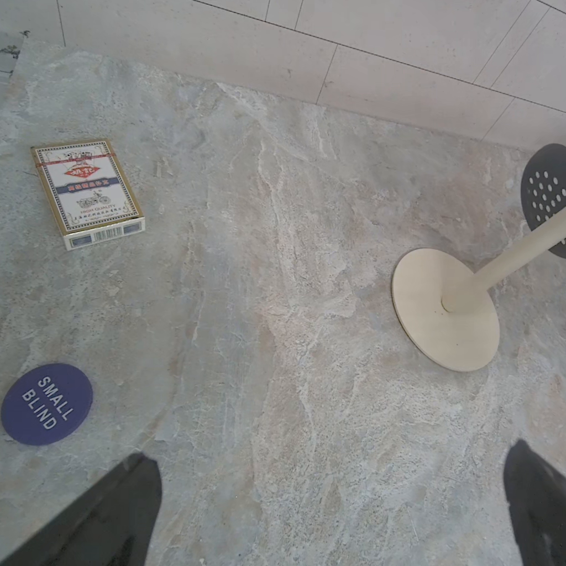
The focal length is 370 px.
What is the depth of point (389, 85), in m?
0.550
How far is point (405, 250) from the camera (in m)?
0.434
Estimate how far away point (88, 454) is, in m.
0.234
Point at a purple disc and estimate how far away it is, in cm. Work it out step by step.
Pixel: (46, 407)
Opposite edges: (30, 371), (63, 437)
Size in the image = √((63 - 30)² + (437 - 371)²) = 74 px
Real size ≈ 4.7 cm
Distance = focal length × real size / size in the image = 370 × 4.7 / 74 = 23.5 cm
